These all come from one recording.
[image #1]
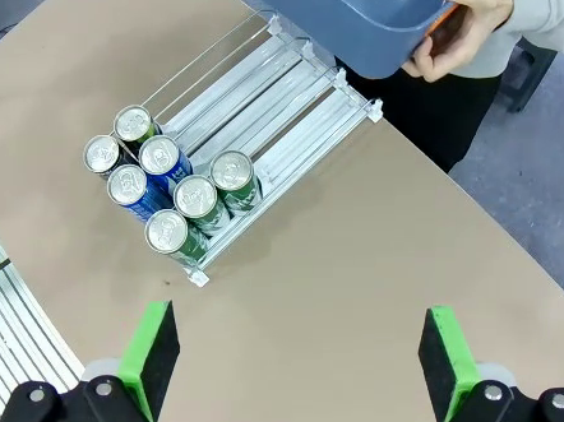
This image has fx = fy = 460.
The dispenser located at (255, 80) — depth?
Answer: 28.0 in
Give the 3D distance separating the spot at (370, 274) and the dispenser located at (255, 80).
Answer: 13.8 in
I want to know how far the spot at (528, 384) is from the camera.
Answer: 23.1 in
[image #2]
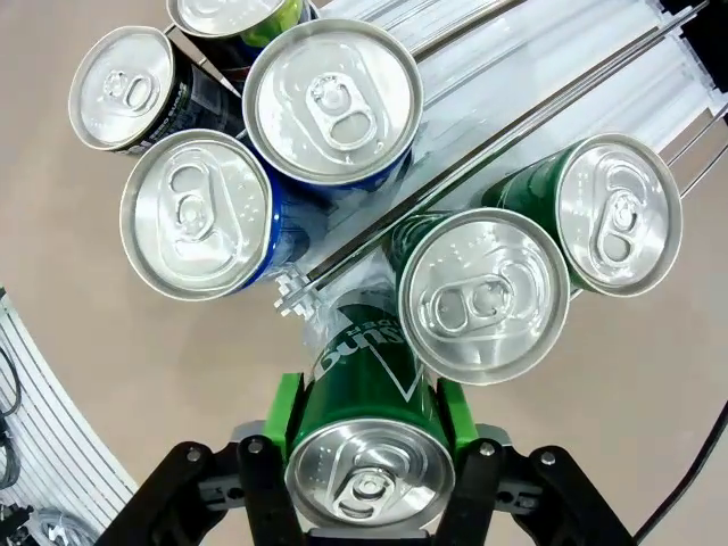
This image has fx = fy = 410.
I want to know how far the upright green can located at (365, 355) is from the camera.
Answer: 5.1 in
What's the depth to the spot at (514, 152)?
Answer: 9.3 in
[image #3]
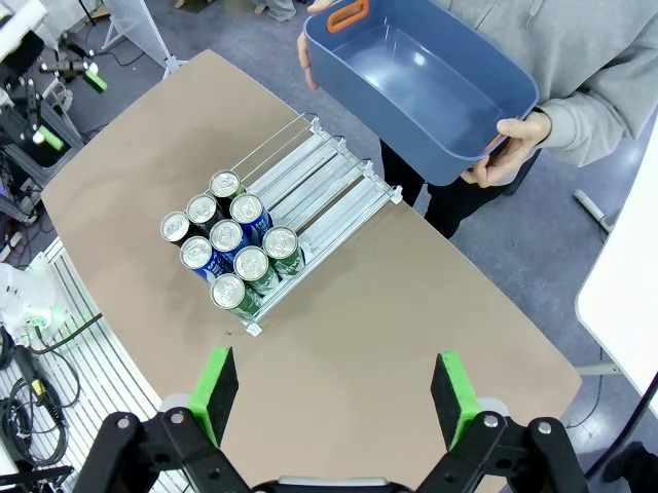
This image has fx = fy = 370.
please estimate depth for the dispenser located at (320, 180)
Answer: 28.1 in
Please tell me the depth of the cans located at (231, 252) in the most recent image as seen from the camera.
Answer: 21.3 in
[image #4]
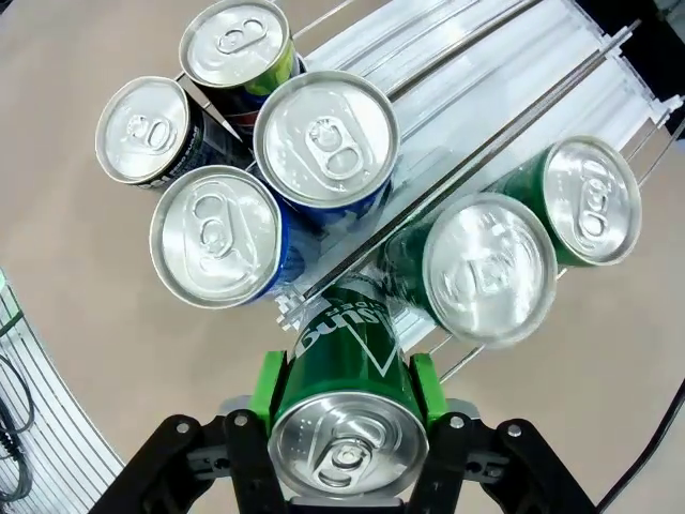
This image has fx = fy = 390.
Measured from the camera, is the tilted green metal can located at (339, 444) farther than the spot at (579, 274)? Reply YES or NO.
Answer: NO
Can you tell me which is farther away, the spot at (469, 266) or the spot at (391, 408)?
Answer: the spot at (469, 266)
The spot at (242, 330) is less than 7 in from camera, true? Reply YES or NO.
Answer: NO
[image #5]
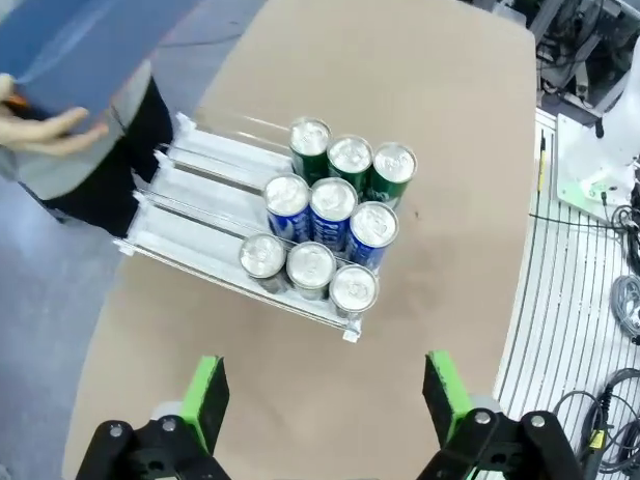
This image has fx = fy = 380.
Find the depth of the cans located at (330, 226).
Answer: 16.3 in
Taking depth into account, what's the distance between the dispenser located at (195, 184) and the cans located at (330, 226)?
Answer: 10.3 in
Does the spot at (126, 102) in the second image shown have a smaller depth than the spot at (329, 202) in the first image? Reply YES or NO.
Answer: YES
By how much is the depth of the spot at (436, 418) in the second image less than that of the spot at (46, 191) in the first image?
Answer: 22.7 in
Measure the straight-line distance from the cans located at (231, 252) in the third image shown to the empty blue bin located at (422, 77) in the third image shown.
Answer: 15.5 in
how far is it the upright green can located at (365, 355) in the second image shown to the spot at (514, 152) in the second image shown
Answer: 7.0 in
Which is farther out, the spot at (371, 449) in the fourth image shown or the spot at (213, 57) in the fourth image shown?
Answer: the spot at (213, 57) in the fourth image shown
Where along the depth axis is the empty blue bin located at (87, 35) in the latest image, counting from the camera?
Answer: 9.5 in
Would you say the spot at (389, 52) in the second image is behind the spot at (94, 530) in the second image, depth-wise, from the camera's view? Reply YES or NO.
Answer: NO
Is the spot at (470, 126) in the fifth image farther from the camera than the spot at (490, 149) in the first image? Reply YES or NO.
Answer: NO
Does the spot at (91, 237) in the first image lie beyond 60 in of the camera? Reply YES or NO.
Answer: NO
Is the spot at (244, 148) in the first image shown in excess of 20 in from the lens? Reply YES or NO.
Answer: YES
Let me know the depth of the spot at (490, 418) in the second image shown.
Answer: 10.5 in
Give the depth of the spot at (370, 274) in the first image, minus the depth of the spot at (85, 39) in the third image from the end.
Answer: -58.7 in
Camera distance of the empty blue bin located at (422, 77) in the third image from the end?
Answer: 19.9 in
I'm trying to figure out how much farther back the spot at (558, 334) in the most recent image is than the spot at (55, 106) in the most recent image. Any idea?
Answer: 14.8 in
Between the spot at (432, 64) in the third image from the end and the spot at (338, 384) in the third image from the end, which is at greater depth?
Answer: the spot at (338, 384) in the third image from the end
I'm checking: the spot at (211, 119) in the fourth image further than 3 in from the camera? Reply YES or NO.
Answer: YES
